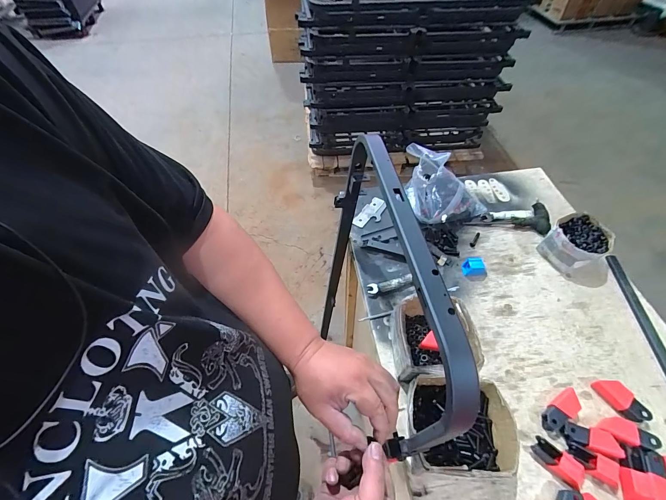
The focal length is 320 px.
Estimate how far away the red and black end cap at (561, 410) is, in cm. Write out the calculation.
Endpoints: (542, 426), (578, 397)
Real size ~ 8.3 cm
Size in pixels = sqrt((578 - 542)**2 + (426 - 397)**2) = 46 px
Depth = focal length * real size / size in pixels = 320 * 8.3 / 46 = 57.7 cm
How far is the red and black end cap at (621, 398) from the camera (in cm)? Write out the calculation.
Endpoints: (598, 380), (644, 422)
Real size ~ 11.4 cm
Size in pixels = sqrt((644 - 598)**2 + (422 - 380)**2) = 62 px
Depth = focal length * real size / size in pixels = 320 * 11.4 / 62 = 58.8 cm
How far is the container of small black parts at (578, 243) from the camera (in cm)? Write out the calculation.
Endpoints: (597, 220), (561, 262)
Real size ~ 13.3 cm
Size in pixels = sqrt((597 - 561)**2 + (262 - 220)**2) = 55 px
Depth = focal length * real size / size in pixels = 320 * 13.3 / 55 = 77.4 cm
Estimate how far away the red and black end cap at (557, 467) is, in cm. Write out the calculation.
Endpoints: (531, 445), (583, 482)
Real size ~ 10.8 cm
Size in pixels = sqrt((583 - 531)**2 + (482 - 445)**2) = 64 px
Depth = focal length * real size / size in pixels = 320 * 10.8 / 64 = 54.0 cm
